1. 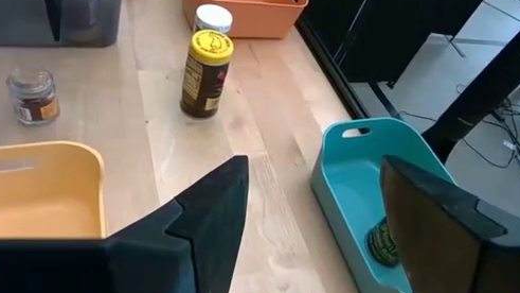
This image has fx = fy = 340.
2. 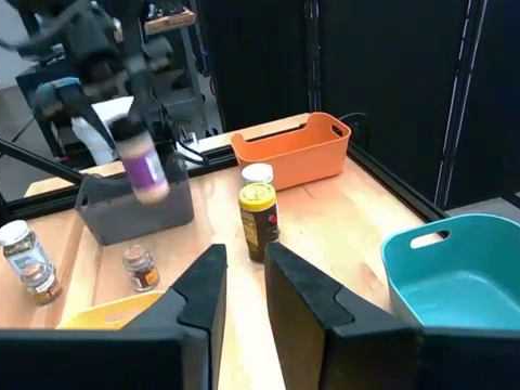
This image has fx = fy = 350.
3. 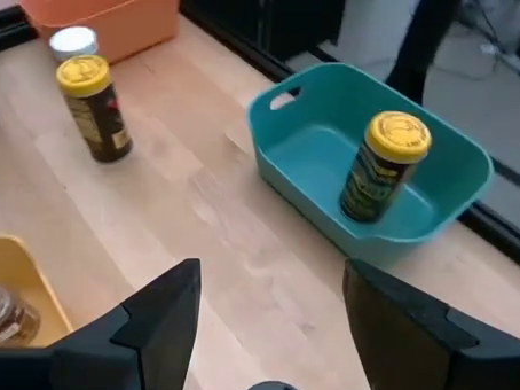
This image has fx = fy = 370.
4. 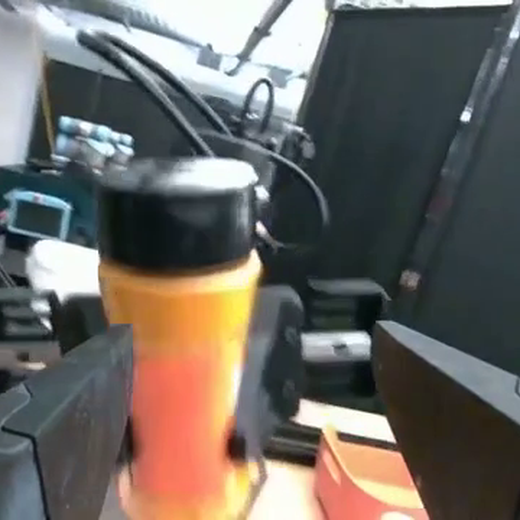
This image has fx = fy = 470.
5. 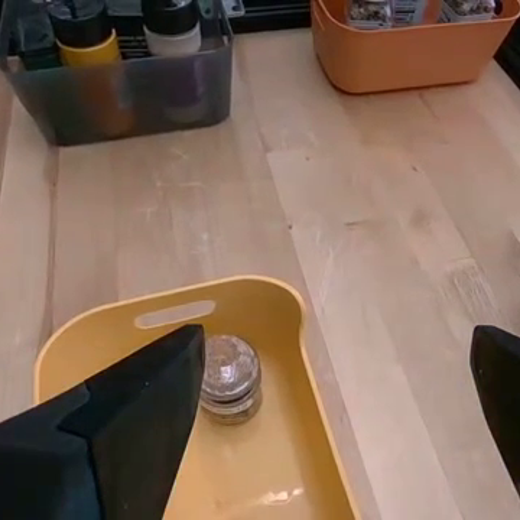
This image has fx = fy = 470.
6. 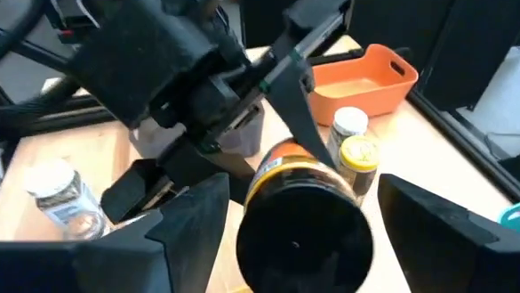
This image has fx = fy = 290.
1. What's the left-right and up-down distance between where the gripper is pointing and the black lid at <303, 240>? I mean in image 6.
Left by 0.002 m / down by 0.006 m.
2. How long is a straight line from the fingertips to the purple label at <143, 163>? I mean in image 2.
0.339 m.
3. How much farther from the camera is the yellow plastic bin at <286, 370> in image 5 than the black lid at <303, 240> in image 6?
0.216 m.
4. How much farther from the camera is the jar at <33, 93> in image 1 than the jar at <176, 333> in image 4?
0.212 m.
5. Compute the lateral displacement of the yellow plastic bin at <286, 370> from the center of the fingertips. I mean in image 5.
Left by 0.016 m.
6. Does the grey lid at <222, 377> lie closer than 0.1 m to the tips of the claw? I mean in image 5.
No.
